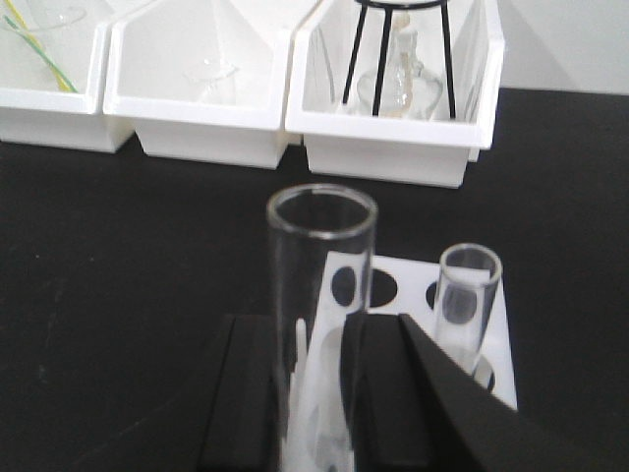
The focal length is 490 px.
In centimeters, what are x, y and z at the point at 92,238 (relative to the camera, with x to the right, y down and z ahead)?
(-16.6, 1.4, 37.0)

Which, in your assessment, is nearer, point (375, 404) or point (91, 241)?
point (375, 404)

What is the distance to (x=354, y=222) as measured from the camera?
0.315 ft

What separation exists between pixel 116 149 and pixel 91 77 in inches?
3.01

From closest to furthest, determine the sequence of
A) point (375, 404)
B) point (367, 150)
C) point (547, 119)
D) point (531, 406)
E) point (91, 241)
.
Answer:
point (375, 404)
point (531, 406)
point (91, 241)
point (367, 150)
point (547, 119)

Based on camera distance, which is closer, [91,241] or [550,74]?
[91,241]

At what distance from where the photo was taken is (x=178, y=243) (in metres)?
0.363

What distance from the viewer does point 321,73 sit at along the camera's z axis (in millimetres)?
437

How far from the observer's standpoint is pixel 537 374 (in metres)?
0.271

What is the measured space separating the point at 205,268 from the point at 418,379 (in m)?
0.264

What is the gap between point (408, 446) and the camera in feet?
0.265

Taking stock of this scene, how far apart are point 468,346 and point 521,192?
0.265 metres

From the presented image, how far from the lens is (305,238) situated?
3.35 inches

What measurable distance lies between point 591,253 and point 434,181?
125mm

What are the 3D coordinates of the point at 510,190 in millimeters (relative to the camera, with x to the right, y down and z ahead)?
(162, -25, 403)

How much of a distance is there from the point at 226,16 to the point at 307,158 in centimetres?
23.1

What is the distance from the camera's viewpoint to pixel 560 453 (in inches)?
2.60

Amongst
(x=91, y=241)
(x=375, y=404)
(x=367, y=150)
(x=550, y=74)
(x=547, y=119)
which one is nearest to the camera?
(x=375, y=404)

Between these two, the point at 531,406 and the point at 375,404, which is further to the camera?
the point at 531,406

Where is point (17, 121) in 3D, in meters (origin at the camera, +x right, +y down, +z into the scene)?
(-0.276, -0.092, 0.459)

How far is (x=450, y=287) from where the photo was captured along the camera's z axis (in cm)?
14.9

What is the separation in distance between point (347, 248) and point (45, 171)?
438mm

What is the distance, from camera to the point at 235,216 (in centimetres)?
38.6
